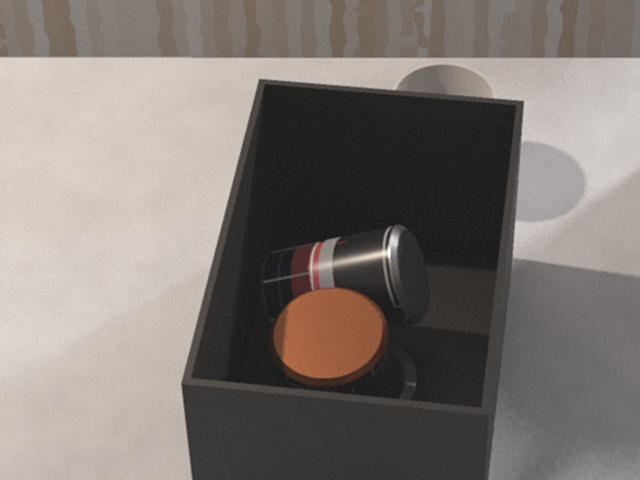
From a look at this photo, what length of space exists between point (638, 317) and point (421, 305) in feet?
0.631

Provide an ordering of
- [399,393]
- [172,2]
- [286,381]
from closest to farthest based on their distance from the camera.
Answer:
1. [286,381]
2. [399,393]
3. [172,2]

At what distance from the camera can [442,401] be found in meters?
1.455

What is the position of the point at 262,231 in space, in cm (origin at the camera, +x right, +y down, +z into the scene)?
(-4.5, -0.7, 151.4)

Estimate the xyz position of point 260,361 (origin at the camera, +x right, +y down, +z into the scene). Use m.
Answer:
(-0.046, 0.093, 1.486)

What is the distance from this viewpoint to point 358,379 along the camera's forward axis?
1.345 meters

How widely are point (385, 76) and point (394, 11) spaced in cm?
37.3

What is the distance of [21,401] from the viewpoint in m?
1.467

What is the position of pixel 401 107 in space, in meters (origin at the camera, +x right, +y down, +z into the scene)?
(0.061, -0.099, 1.453)

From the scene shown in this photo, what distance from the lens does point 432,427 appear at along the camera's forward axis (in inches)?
49.21

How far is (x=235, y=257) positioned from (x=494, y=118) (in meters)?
0.224

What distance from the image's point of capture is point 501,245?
1.335 m

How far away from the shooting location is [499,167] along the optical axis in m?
1.482

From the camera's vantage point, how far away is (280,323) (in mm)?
1374

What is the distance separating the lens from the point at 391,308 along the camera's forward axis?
1.404m

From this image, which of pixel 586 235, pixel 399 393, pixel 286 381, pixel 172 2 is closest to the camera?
pixel 286 381

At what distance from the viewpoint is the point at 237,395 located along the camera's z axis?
4.121ft

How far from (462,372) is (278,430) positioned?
241 millimetres

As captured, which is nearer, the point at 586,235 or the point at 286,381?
the point at 286,381

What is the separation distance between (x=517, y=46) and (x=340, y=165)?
648mm

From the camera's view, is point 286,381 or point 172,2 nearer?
point 286,381

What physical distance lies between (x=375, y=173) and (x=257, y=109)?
12.2 centimetres

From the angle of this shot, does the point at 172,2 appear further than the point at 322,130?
Yes
